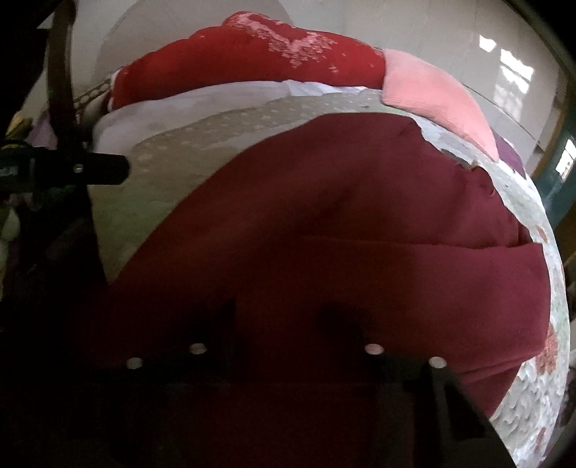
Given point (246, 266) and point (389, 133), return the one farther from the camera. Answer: Point (389, 133)
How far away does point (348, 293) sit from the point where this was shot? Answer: 12.1 cm
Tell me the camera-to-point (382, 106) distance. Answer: 42.3 cm
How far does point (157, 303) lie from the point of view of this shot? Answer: 10.9 cm
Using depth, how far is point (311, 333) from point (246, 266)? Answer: 5.2 cm
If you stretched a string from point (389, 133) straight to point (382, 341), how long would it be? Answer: 22.4 cm
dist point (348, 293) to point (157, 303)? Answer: 11.0 cm
